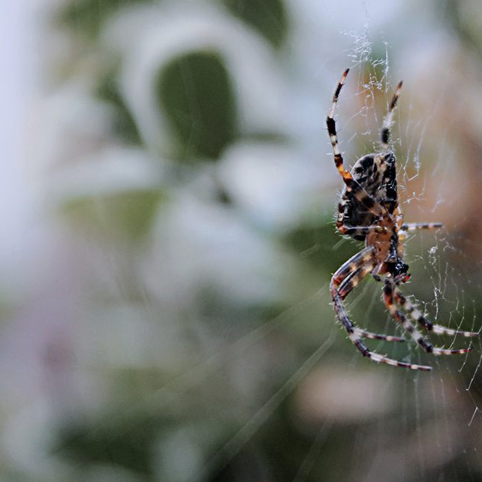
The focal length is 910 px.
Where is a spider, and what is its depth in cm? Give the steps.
Pixel: (380, 242)
Endpoints: (346, 69), (402, 366)
Apparent span = √((402 - 346)² + (366 - 69)²) = 302 px
Physical span ≈ 3.5 cm
Depth = focal length × physical span / apparent span = 910 × 3.5 / 302 = 10.5 cm
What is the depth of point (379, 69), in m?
0.101
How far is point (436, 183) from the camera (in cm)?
11.8
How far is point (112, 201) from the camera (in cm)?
10.3
